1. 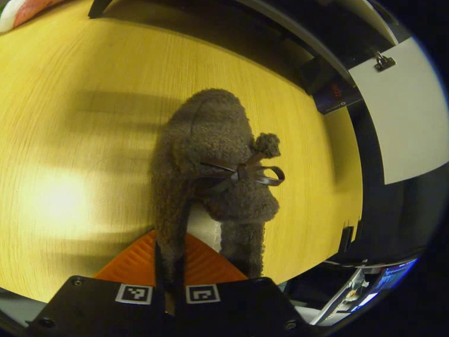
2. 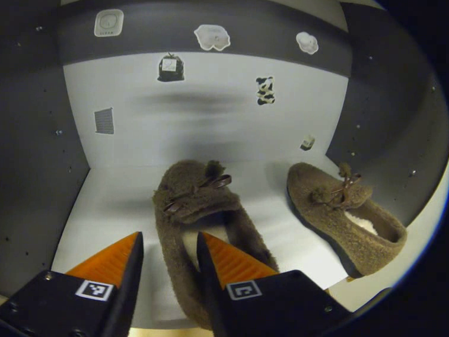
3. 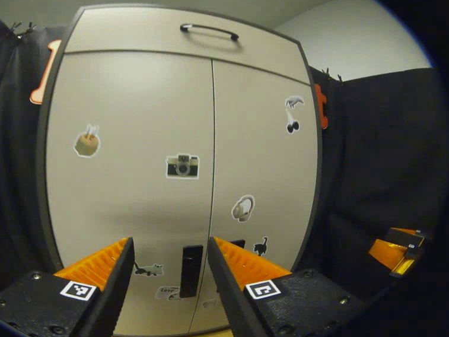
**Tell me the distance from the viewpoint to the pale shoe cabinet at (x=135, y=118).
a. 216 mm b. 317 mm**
a.

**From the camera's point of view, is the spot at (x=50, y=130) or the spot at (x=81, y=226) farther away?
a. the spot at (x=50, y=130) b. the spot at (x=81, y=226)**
b.

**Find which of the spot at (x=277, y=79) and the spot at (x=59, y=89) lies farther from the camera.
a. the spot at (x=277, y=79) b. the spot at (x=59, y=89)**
a.

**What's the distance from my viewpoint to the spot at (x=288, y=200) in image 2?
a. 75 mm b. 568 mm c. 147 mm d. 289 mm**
d.

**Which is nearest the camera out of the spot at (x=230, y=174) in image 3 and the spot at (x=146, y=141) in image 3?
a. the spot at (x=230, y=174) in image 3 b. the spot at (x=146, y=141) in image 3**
b.

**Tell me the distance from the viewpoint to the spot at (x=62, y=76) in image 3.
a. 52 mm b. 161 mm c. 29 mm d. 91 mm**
b.

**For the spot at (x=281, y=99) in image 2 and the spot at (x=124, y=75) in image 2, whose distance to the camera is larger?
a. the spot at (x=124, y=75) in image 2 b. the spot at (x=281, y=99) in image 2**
b.

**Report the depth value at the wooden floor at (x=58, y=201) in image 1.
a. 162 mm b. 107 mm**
b.

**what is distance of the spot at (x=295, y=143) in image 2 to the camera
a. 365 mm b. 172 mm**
a.

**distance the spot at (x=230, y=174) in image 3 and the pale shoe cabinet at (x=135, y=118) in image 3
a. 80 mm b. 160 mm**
b.

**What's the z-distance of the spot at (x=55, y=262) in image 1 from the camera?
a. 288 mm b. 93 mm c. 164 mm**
b.

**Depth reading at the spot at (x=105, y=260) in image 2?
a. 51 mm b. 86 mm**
b.

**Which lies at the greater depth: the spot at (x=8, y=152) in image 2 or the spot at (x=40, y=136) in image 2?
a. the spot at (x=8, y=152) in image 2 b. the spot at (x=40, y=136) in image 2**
b.

